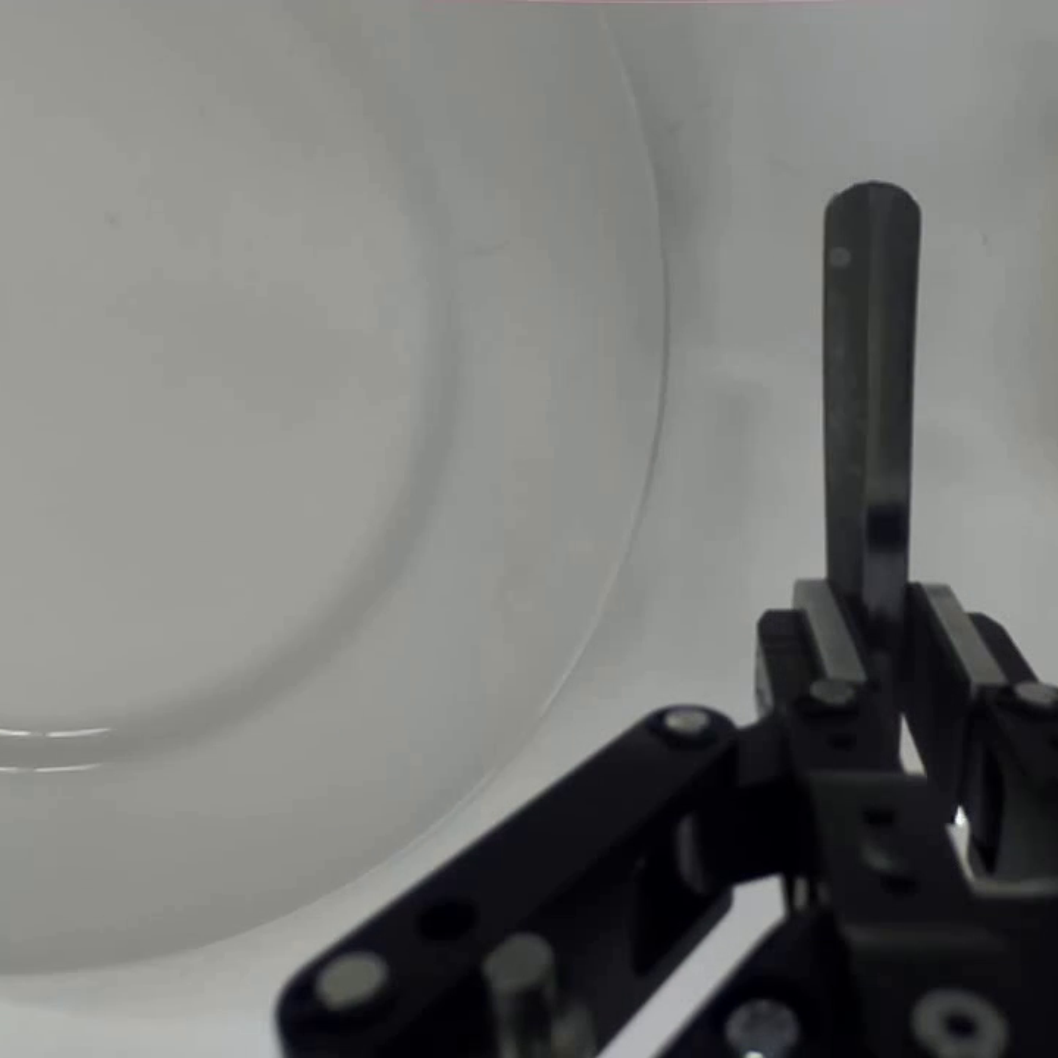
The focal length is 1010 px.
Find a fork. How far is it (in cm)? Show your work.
Location: (870, 382)
Edge pixels: (865, 614), (872, 182)
Size in the image = sqrt((872 - 865)**2 + (614 - 182)**2) = 432 px
Actual size ~ 6.9 cm
Distance from the camera = focal length * actual size / size in the image = 1010 * 6.9 / 432 = 16.1 cm
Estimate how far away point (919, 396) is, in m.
0.220
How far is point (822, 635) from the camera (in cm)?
14.8
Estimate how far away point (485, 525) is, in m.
0.202
